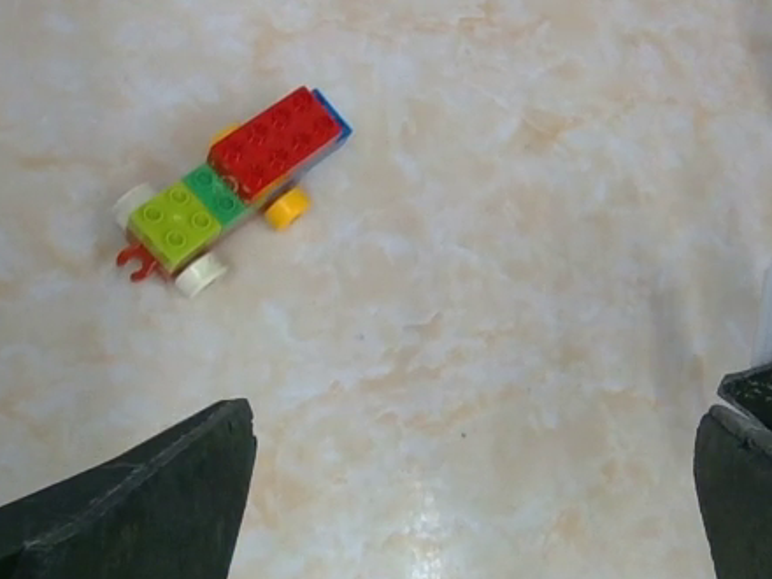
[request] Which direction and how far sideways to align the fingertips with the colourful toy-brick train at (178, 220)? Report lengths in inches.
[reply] 5.7 inches left
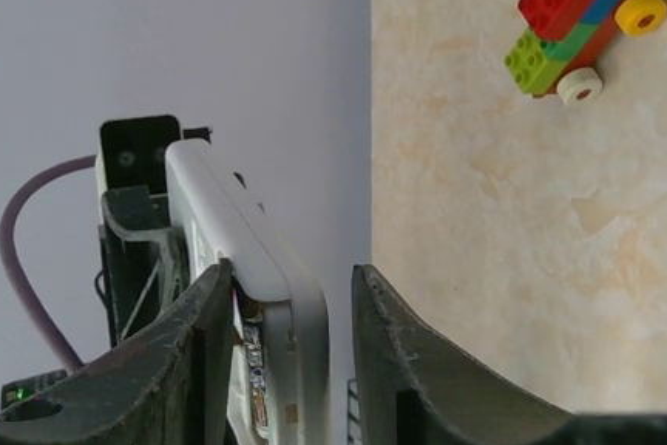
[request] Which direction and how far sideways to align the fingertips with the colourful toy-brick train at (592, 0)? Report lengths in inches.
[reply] 6.7 inches right
